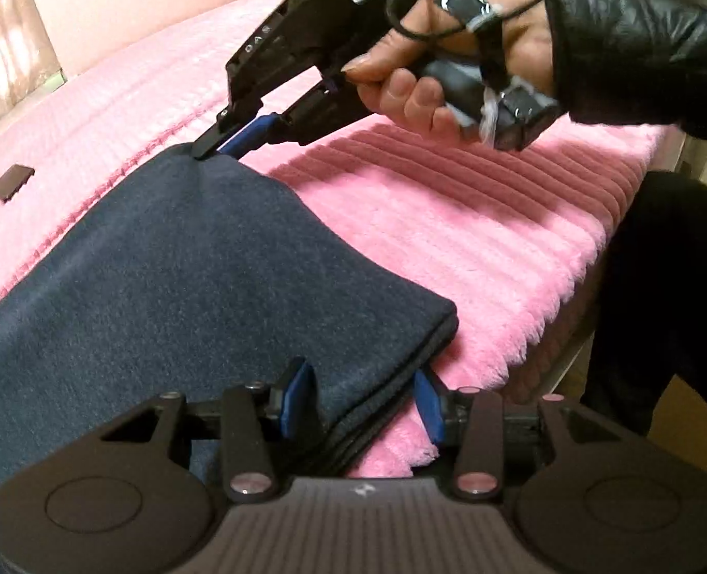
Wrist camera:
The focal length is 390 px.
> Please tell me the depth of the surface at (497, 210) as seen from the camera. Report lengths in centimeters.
21.8
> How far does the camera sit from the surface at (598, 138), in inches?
10.2
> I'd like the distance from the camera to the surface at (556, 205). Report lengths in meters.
0.216
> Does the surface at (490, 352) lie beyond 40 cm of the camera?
no
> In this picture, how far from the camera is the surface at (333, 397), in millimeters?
135
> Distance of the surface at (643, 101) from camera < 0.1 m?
no
